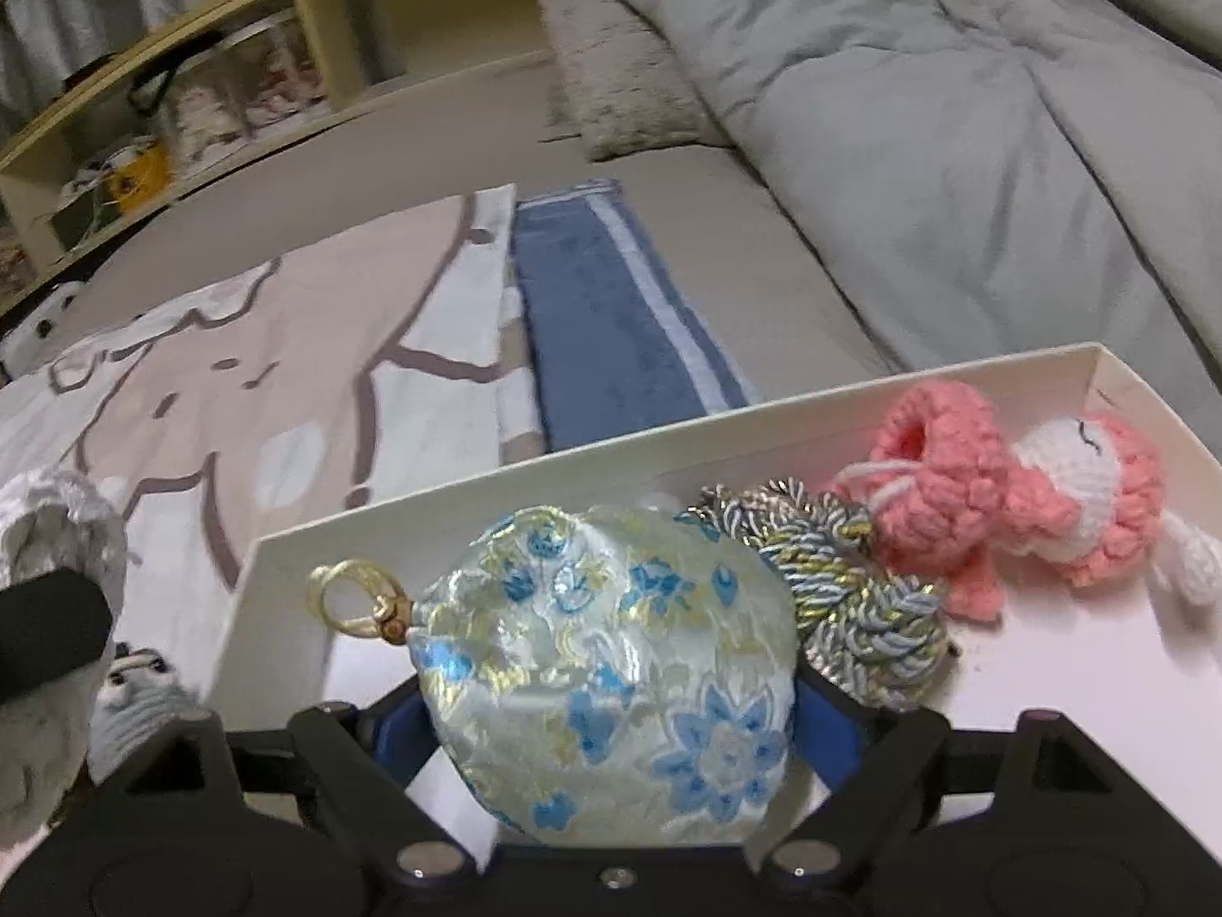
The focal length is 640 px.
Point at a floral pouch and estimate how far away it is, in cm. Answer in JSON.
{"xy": [611, 678], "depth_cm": 10.3}
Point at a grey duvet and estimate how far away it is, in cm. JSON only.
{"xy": [955, 92], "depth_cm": 26.7}
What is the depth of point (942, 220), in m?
0.252
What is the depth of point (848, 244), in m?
0.304
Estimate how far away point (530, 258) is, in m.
0.362
